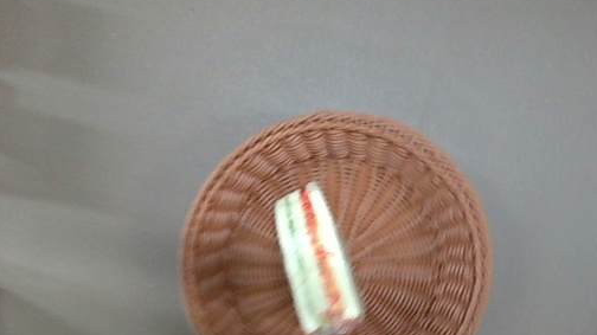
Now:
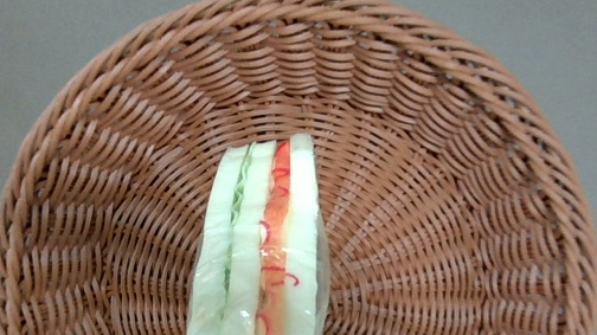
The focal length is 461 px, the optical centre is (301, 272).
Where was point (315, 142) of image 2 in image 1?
[318, 182]
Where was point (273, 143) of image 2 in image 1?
[297, 191]
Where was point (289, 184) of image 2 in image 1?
[313, 210]
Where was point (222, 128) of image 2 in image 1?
[268, 191]
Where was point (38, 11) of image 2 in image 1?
[155, 162]
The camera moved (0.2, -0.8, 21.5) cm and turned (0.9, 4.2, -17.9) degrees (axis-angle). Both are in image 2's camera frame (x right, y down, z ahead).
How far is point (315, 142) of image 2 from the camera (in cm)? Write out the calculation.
Match in image 1: (318, 182)
Lens distortion: small
With the camera's turn undone = (318, 182) rotated by (-0.9, -4.2, 17.9) degrees = (310, 194)
Disparity in y = 194 - 142 = 52 px
Pixels from centre = 194 - 272 = -78 px
Depth = (focal length * move down - pixels from centre * move ahead) / disparity = (461 * (-0.8) - (-78) * 21.5) / 52 = (-368.8 - (-1677)) / 52 = 1308.2 / 52 = 25.2 cm
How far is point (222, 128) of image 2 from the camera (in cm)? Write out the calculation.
Match in image 1: (268, 191)
Lens distortion: small
With the camera's turn undone = (268, 191) rotated by (-0.9, -4.2, 17.9) degrees = (260, 186)
Disparity in y = 186 - 128 = 58 px
Pixels from centre = 186 - 272 = -86 px
Depth = (focal length * move down - pixels from centre * move ahead) / disparity = (461 * (-0.8) - (-86) * 21.5) / 58 = (-368.8 - (-1849)) / 58 = 1480.2 / 58 = 25.5 cm
